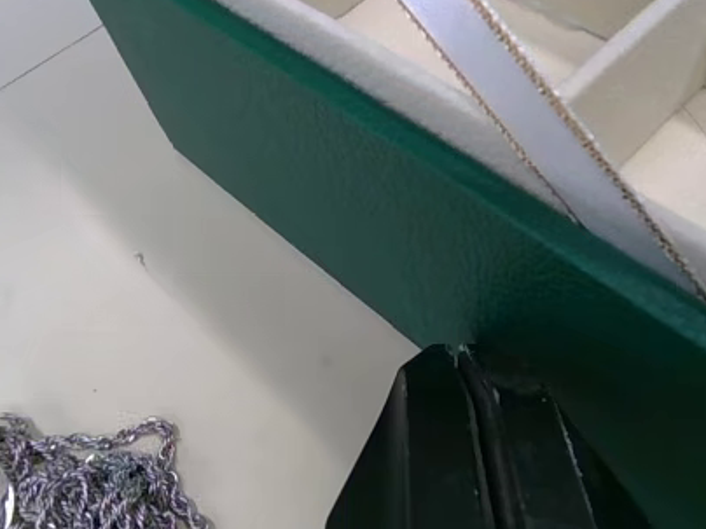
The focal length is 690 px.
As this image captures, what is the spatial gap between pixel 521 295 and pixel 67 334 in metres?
0.106

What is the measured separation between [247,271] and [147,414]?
35 mm

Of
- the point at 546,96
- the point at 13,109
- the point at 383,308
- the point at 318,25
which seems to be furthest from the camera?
the point at 13,109

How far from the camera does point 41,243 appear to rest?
0.165m

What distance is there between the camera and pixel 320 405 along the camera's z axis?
0.418 feet

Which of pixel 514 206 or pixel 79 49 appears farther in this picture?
pixel 79 49

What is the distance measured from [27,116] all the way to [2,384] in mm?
81

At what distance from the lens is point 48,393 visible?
14.1 centimetres

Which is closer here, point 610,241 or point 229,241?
point 610,241

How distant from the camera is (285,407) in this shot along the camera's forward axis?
0.423ft

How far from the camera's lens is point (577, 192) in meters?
0.065

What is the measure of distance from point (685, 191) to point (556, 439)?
81 mm

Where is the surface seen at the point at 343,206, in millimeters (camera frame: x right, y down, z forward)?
(-1, -9, 109)

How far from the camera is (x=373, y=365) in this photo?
128 mm

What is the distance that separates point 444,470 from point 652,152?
0.325ft

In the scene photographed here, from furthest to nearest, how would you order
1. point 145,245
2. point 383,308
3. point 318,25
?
point 145,245 > point 383,308 > point 318,25

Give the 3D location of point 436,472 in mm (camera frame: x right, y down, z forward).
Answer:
(8, 20, 64)

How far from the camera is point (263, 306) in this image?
142 millimetres

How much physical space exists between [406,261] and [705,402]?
4.7 cm

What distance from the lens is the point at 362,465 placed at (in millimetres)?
69

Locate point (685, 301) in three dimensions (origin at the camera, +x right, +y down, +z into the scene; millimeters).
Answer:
(31, 3, 62)

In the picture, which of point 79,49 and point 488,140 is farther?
point 79,49

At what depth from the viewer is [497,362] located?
0.270 feet
